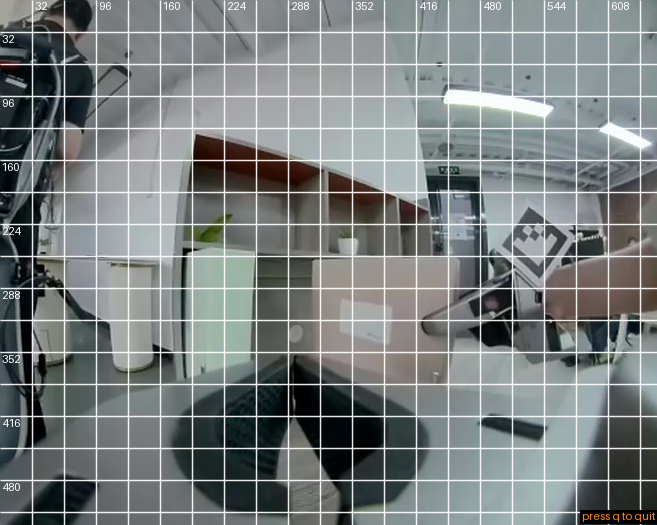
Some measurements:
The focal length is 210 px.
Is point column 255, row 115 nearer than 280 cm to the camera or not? yes
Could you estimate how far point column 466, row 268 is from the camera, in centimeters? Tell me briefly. Maybe 344 cm.
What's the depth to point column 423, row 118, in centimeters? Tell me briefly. Somewhere near 221 cm.
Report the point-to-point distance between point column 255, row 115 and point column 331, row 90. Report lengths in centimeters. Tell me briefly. Looks like 52 cm.
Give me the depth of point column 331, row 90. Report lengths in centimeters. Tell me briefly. The depth is 107 cm.
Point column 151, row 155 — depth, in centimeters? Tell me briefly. It's roughly 131 cm from the lens.
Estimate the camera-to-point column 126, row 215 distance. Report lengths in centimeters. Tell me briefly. It's 134 cm away.
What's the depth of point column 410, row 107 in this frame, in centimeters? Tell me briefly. I'd say 100 cm.
